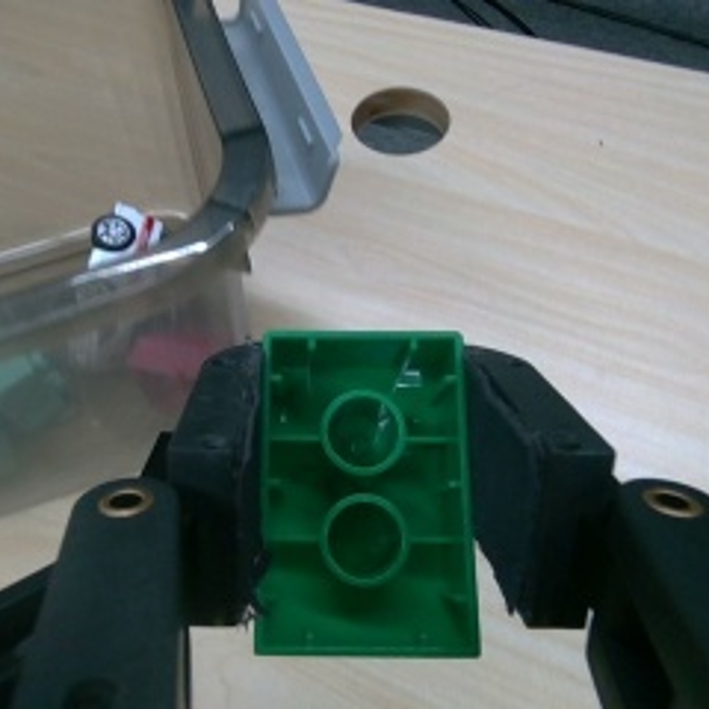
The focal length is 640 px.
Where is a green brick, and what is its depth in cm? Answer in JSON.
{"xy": [364, 592], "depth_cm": 8.6}
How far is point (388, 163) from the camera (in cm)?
31.2
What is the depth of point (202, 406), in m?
0.081
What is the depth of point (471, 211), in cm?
29.3
